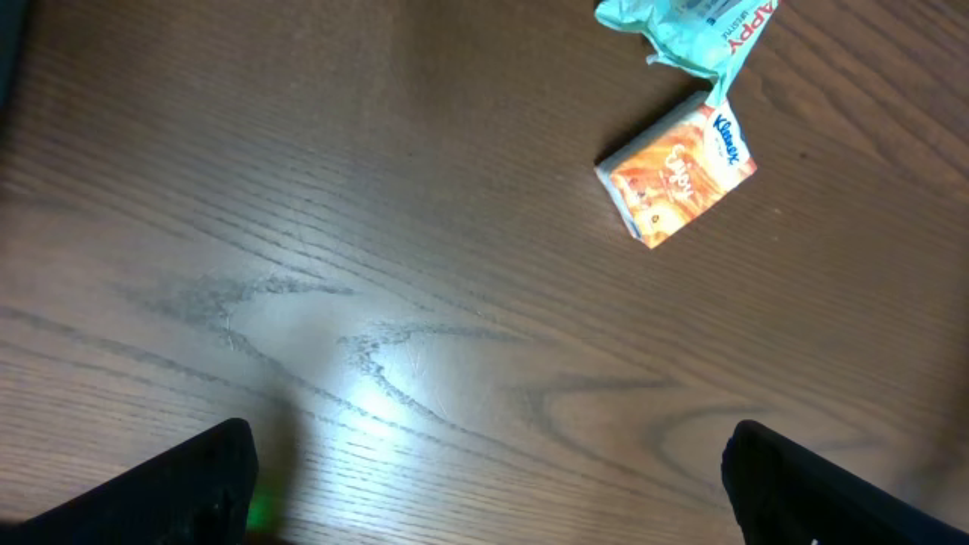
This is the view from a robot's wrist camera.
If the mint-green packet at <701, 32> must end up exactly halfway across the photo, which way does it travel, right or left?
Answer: left
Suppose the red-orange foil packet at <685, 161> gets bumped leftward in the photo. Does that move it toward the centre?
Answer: yes
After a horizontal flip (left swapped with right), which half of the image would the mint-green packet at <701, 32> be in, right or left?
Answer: left
